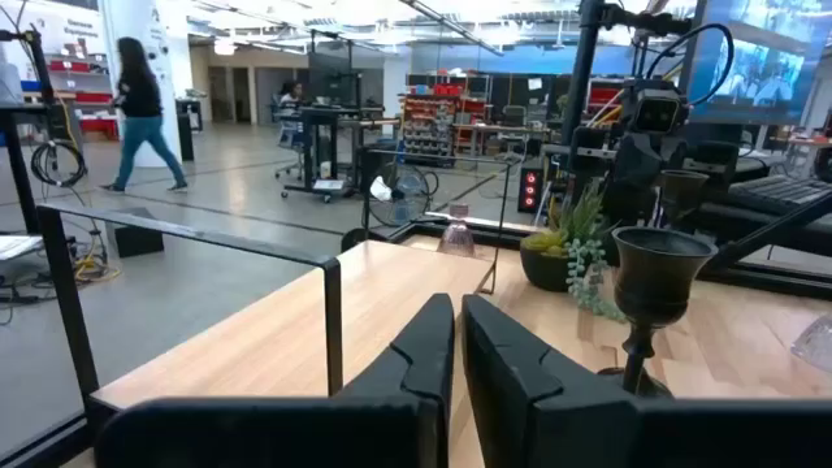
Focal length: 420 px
**Question:** Compute the depth of the black candle holder located at x=663, y=255 in camera coordinates. Use inches. Just the number.
**Answer:** 11.6

**Question:** How much left-right adjustment before the fingers are lined up with the black candle holder located at x=663, y=255, in inches?
**Answer:** 6.3 right

